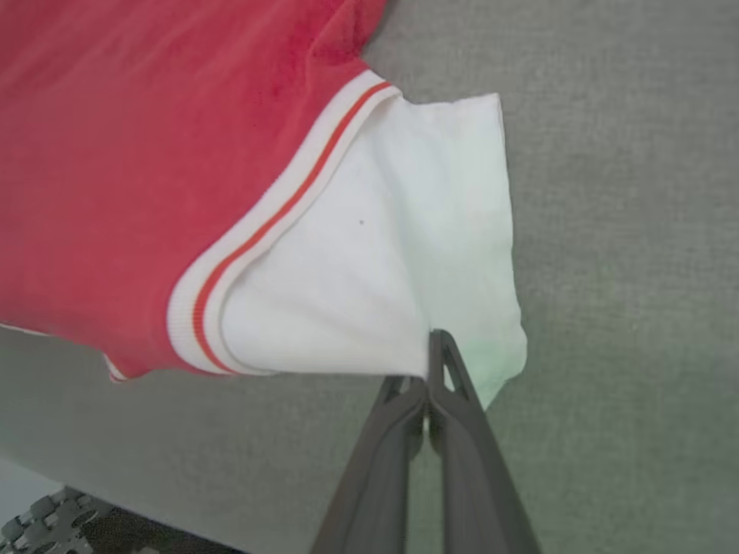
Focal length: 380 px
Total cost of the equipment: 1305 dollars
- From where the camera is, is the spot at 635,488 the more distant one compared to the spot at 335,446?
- No.
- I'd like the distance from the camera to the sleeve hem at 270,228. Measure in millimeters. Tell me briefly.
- Its depth is about 147 millimeters.
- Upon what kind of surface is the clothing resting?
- The clothing is resting on a grey surface.
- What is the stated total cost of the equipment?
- The stated total cost of the equipment is 1305 dollars.
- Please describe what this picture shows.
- The picture shows a gripper holding the white part of a red and white garment that lies on a grey surface.
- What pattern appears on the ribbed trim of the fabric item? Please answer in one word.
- Striped
